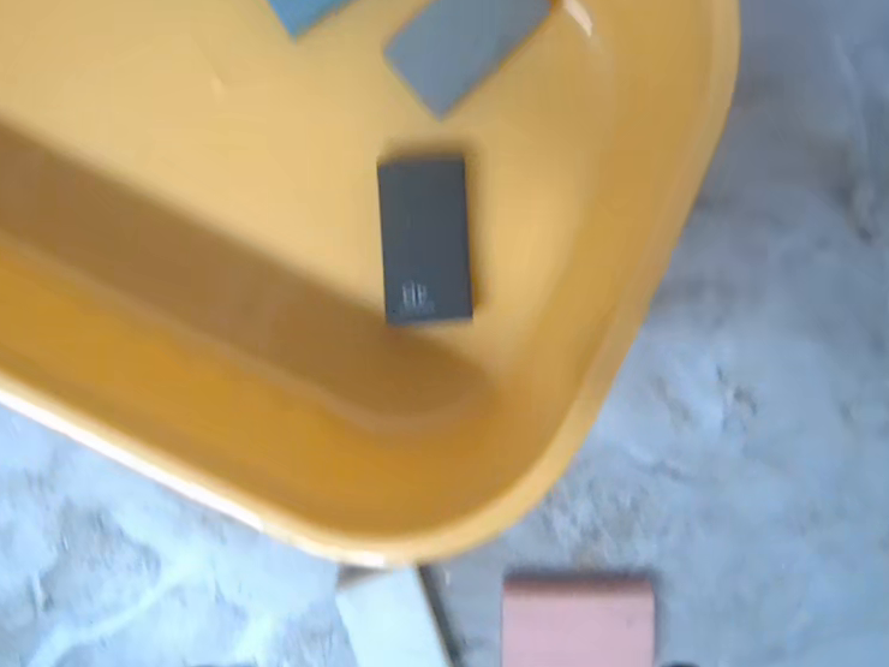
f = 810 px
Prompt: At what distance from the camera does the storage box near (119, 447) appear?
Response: 17.4 cm from the camera.

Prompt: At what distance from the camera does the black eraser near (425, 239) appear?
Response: 22.8 cm from the camera.

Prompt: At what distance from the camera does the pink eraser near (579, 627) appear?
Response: 23.4 cm from the camera.

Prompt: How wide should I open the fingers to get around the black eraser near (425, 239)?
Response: Something like 2.5 cm.

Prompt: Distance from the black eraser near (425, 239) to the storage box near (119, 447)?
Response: approx 9.4 cm

